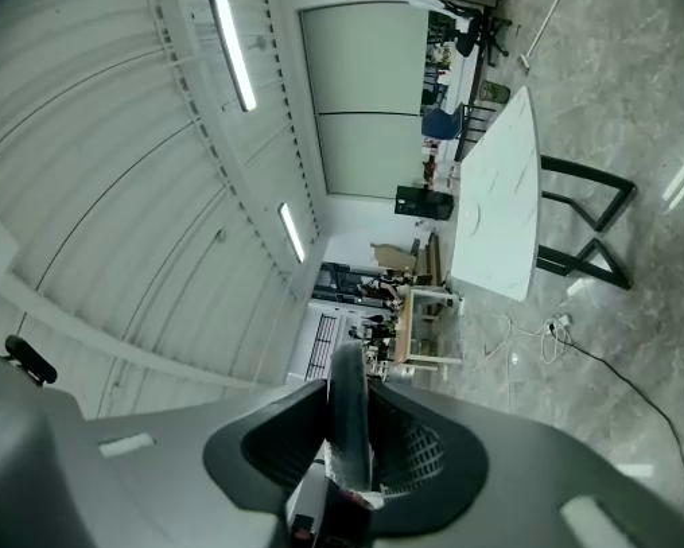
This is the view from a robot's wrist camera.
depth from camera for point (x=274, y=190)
About 123.9 inches from the camera.

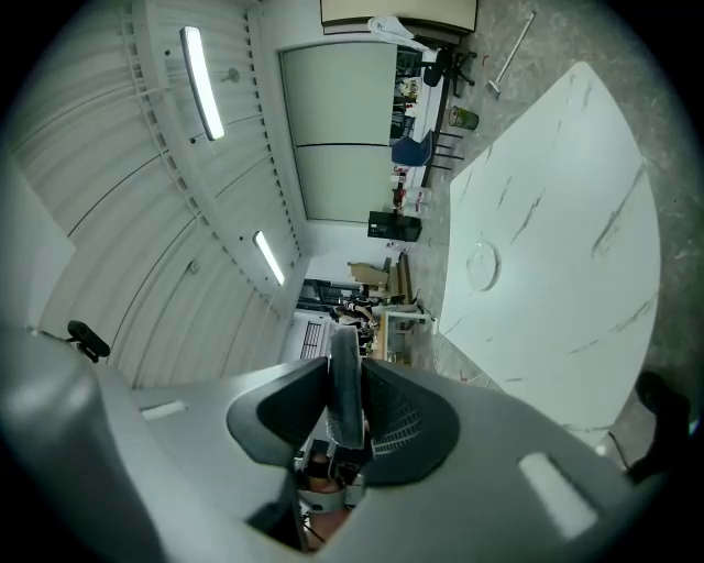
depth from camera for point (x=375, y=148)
About 107.0 inches from the camera.

